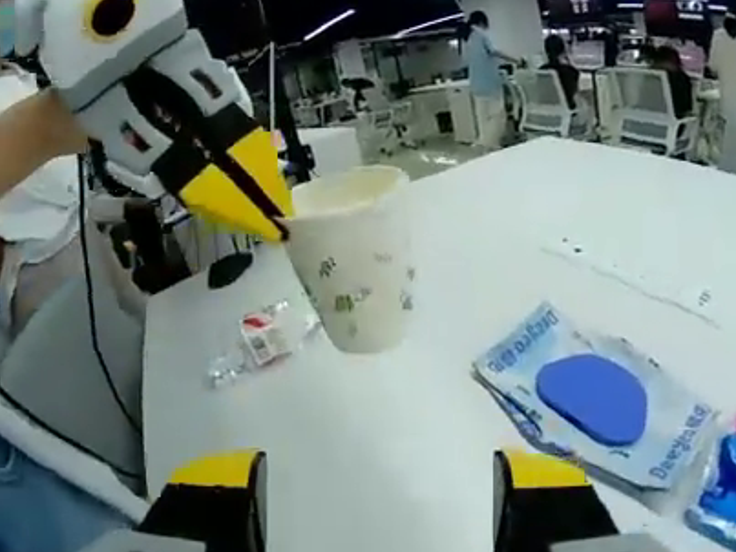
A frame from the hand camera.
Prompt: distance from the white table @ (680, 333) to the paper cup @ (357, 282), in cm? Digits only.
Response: 35.2

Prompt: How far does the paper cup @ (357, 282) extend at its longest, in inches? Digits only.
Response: 3.6

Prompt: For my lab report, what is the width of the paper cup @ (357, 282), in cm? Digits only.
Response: 5.4

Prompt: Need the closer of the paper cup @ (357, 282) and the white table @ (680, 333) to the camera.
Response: paper cup

